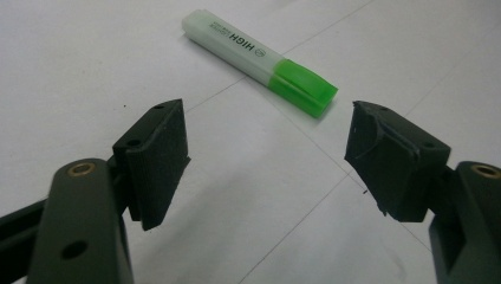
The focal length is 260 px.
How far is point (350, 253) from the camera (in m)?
0.126
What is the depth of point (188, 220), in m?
0.127
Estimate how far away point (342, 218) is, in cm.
13.5
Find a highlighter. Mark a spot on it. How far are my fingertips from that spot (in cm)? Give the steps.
Where the fingertips would meet: at (261, 131), depth ≈ 10.8 cm
Highlighter: at (291, 81), depth ≈ 16.1 cm
Ahead = object depth − fingertip depth = 16.1 − 10.8 = 5.3 cm
Right of the fingertips ≈ 2.1 cm
Down from the fingertips ≈ -3.4 cm
Total distance = √(ahead² + right² + down²) = √(5.3² + 2.1² + (-3.4)²) = 6.6 cm
